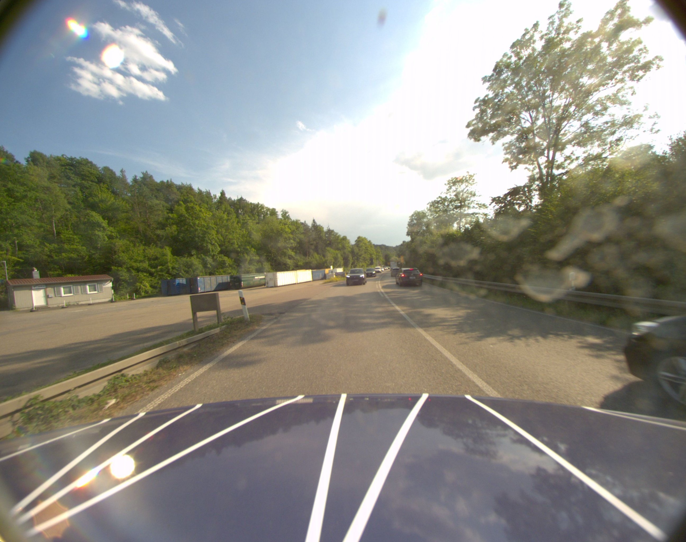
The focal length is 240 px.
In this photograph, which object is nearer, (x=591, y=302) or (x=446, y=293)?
(x=591, y=302)

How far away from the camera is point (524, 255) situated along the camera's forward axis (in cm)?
1068

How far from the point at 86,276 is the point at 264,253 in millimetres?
35131

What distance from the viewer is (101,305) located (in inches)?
1155

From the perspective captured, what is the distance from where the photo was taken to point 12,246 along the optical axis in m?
31.9

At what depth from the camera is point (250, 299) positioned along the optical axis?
21.8 metres

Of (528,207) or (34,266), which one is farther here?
(34,266)

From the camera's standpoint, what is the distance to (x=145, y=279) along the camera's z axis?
1531 inches

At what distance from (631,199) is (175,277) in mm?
52297

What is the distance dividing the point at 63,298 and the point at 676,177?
174ft

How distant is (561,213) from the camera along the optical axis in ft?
28.7

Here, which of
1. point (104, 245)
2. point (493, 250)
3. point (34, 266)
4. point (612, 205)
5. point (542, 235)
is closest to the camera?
point (612, 205)

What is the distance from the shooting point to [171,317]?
48.4 ft

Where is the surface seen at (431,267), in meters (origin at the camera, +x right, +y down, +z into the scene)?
(10.20, -0.73, 28.27)

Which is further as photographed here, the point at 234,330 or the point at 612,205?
the point at 612,205

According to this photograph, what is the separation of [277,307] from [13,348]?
10.2 m

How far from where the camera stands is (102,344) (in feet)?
30.3

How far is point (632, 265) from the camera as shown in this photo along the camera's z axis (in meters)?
7.35

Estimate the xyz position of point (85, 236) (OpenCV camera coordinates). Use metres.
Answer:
(-42.57, -6.13, 39.65)

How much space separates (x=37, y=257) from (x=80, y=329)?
37.9 m

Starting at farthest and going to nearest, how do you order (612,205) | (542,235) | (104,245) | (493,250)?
(104,245), (493,250), (542,235), (612,205)

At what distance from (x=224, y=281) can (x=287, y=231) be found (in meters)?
30.2

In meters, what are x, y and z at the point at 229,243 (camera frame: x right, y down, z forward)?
(-28.82, -7.56, 60.63)
